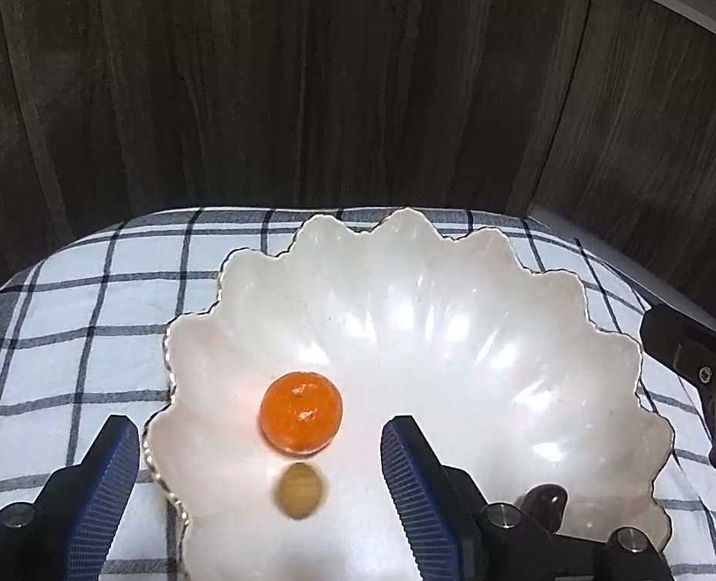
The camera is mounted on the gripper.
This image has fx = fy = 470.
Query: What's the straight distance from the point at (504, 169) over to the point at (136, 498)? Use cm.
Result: 56.1 cm.
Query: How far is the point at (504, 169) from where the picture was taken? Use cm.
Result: 59.4 cm.
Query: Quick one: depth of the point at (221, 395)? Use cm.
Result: 23.9 cm.
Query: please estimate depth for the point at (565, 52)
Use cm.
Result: 45.8 cm.
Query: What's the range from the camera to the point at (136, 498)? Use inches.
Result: 8.4 in.
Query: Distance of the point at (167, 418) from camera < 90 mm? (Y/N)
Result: N.
